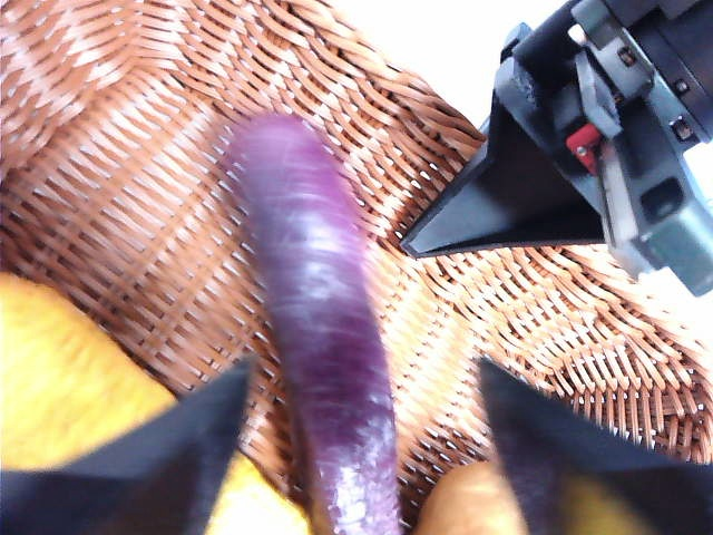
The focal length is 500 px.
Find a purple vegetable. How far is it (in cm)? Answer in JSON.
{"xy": [301, 208], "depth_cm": 16.5}
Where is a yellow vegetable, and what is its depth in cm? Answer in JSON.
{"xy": [75, 392], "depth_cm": 11.9}
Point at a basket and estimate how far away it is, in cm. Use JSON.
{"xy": [125, 91], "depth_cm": 18.0}
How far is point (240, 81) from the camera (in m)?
0.19
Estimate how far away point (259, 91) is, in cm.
19.1
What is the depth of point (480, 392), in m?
0.10
